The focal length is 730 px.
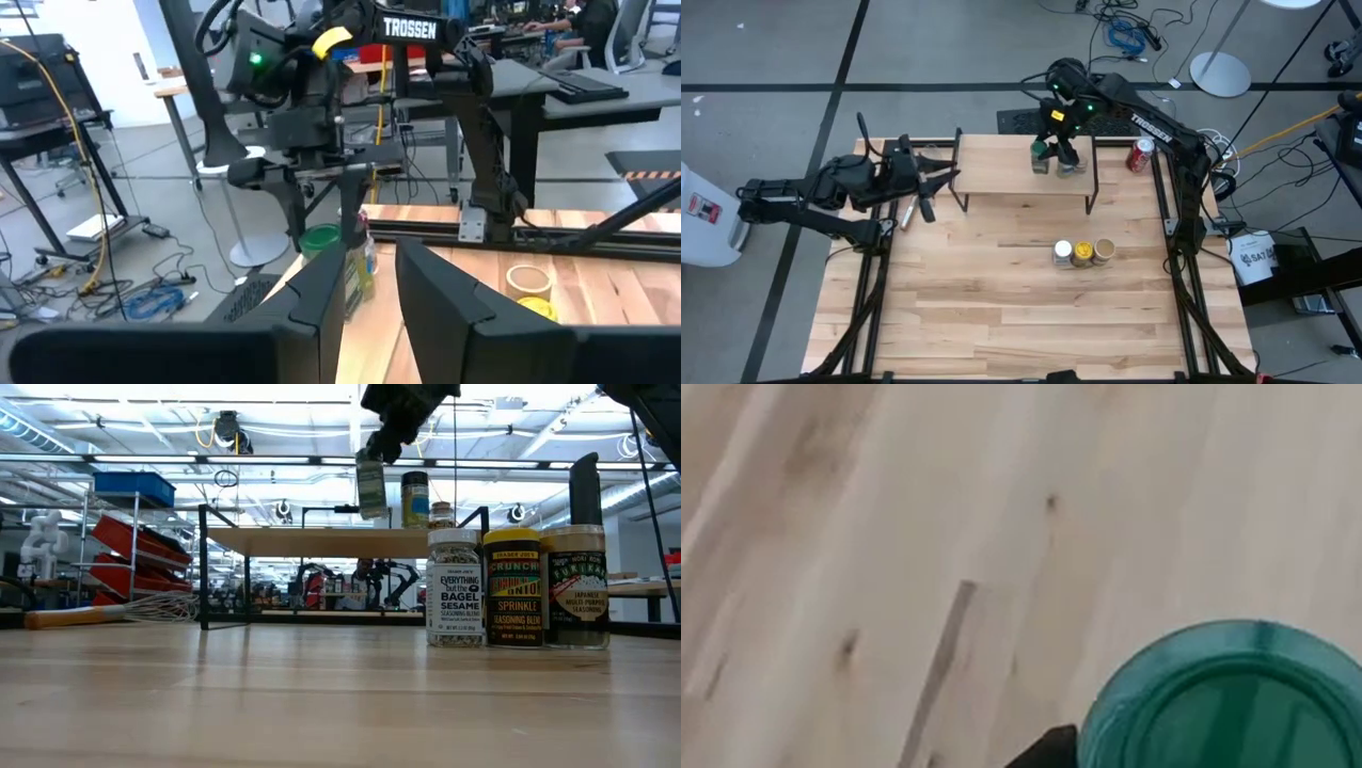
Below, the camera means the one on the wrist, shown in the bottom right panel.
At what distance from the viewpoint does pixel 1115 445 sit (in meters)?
0.454

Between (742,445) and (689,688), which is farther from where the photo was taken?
(742,445)

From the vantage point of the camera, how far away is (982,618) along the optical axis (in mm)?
426

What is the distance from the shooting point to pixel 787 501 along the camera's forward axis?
0.489m

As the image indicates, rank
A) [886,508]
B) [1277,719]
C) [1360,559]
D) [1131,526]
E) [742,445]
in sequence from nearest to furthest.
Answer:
[1277,719], [1360,559], [1131,526], [886,508], [742,445]

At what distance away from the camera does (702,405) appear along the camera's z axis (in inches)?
21.08

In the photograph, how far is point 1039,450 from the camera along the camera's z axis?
464 millimetres

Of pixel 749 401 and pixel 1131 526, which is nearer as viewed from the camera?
pixel 1131 526

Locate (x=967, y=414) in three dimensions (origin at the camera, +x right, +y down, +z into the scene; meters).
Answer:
(-0.031, -0.101, 0.487)

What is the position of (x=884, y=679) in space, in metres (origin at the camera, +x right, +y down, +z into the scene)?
(-0.074, 0.058, 0.425)

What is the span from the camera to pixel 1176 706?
0.311 ft

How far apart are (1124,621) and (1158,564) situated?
0.024 metres

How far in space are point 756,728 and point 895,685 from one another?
0.079 m

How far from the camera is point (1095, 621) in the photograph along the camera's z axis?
0.410 metres

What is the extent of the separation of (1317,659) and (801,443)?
0.457 metres

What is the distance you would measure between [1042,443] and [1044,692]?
0.159 metres

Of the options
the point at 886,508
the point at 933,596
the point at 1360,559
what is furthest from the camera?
the point at 886,508

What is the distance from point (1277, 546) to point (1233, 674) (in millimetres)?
168

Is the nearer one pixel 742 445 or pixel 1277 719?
pixel 1277 719

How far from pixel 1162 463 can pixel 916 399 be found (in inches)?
10.47

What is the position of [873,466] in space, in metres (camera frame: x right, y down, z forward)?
(-0.088, -0.067, 0.487)

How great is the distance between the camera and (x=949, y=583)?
44.0 centimetres

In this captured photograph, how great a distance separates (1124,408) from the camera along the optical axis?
18.26 inches
